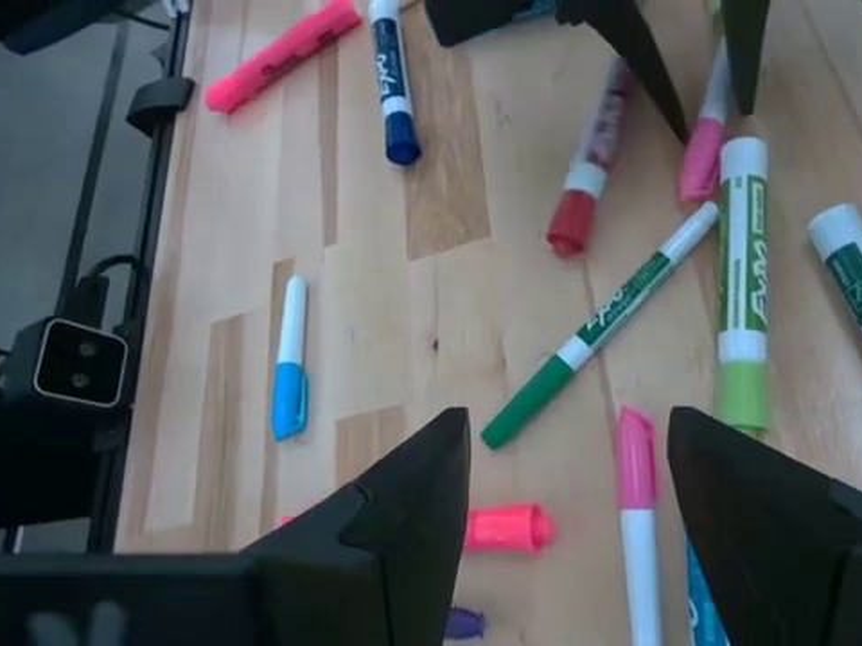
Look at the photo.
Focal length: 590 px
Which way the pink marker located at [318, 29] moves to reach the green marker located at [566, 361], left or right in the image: right.
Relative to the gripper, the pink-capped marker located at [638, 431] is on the right.
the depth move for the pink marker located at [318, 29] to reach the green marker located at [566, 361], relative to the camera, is closer
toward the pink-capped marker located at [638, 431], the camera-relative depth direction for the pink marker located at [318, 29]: closer
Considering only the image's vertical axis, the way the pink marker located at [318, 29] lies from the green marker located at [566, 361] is up.
